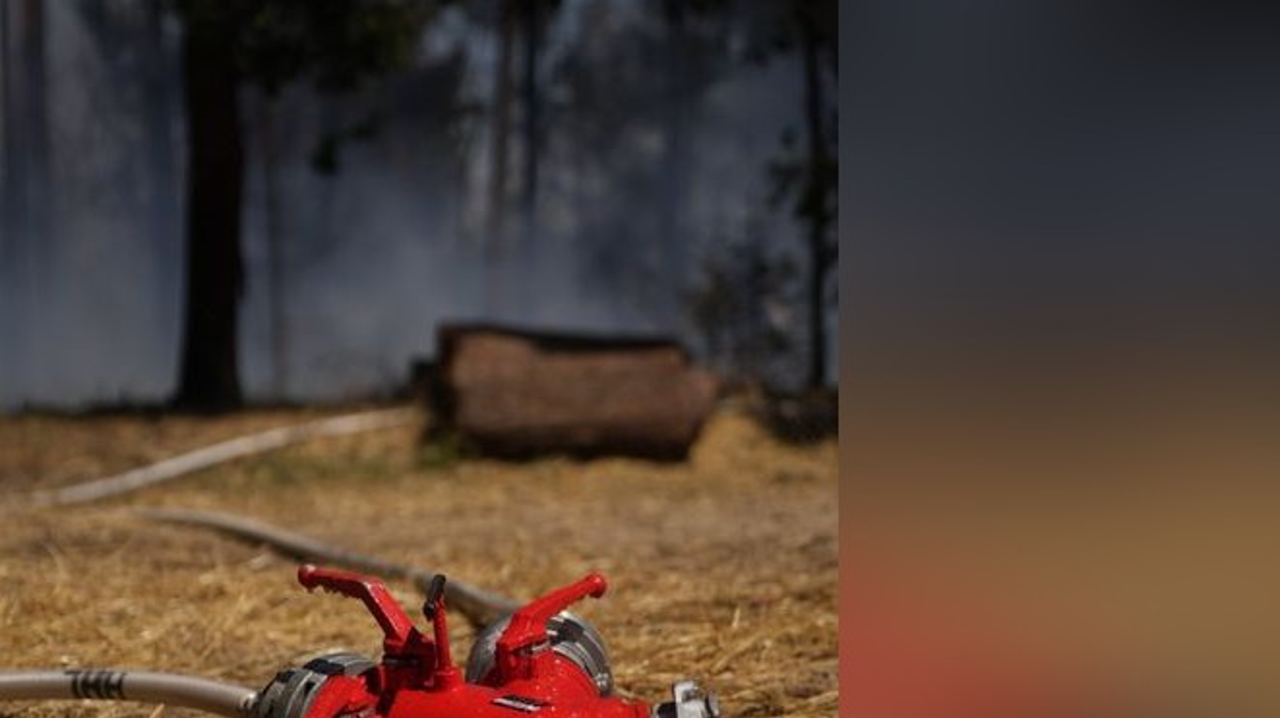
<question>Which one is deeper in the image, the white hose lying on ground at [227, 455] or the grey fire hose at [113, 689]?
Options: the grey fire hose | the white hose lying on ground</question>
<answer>the white hose lying on ground</answer>
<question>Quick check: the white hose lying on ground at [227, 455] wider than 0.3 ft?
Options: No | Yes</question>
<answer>No</answer>
